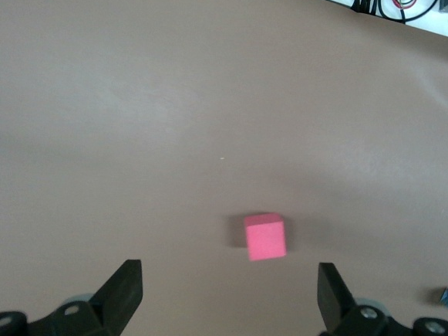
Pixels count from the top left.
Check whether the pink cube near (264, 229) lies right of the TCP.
Yes.
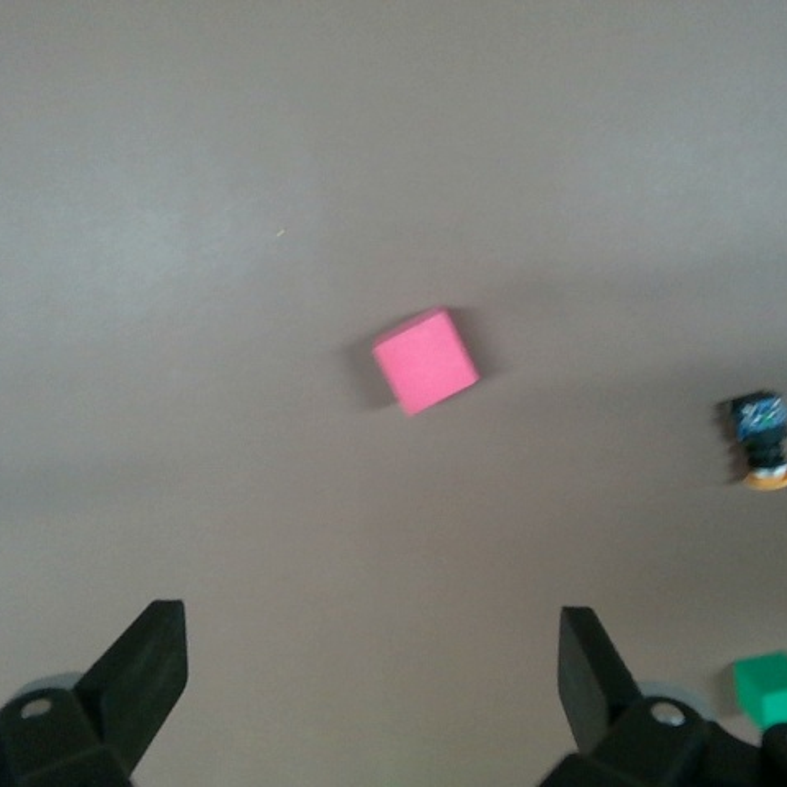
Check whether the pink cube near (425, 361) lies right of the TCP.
Yes.
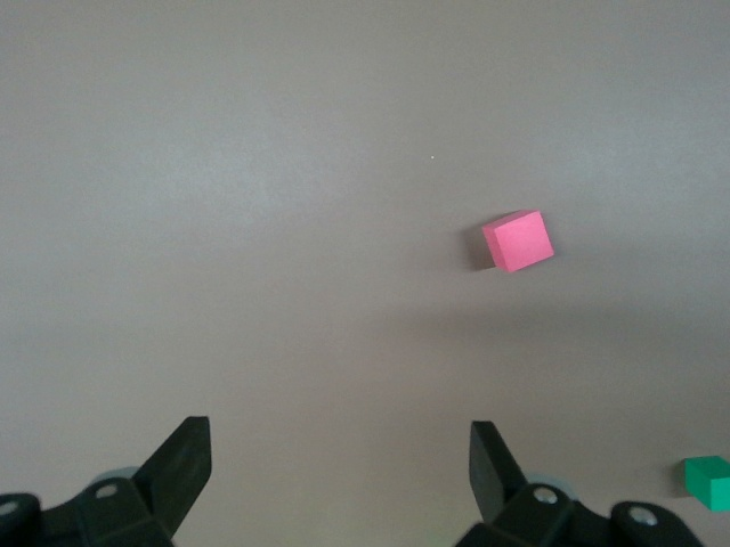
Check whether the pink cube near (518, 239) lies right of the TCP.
Yes.
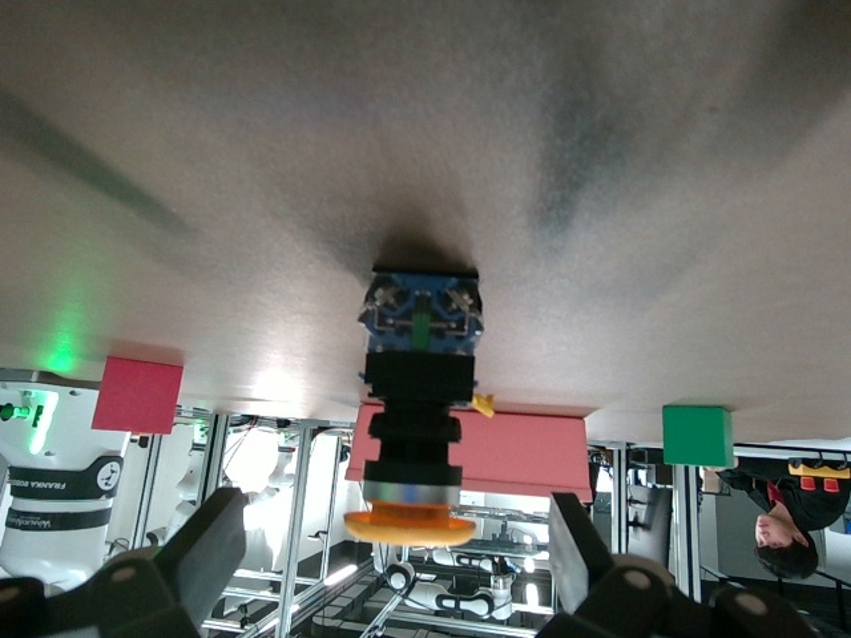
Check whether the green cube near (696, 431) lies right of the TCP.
Yes.
